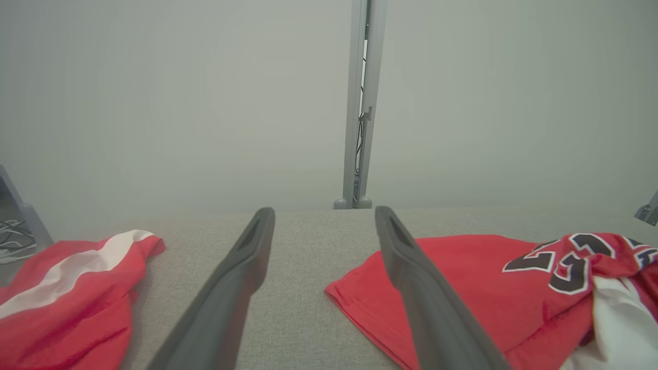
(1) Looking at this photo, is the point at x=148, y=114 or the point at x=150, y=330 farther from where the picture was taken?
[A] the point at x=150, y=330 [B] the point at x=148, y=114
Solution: B
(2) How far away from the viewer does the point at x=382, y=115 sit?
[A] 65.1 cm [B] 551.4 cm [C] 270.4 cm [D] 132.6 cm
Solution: A
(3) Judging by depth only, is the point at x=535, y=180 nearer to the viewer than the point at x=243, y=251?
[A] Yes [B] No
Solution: B
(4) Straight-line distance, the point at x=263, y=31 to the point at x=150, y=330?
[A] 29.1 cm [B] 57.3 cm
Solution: B
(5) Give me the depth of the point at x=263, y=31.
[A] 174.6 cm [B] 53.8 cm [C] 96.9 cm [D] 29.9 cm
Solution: B
